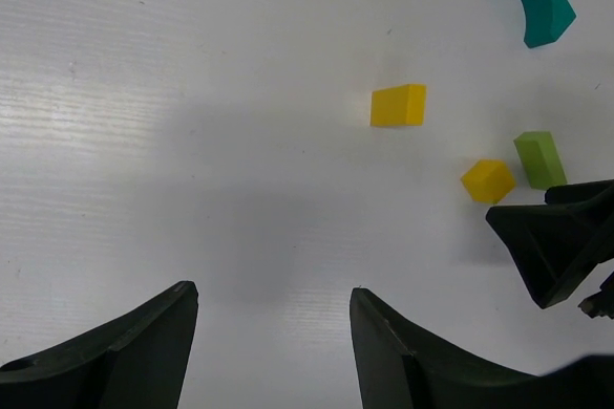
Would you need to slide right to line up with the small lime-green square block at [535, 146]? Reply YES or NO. YES.
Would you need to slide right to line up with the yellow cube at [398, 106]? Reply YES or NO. YES.
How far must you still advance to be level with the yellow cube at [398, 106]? 16.0cm.
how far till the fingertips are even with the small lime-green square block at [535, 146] 18.9cm.
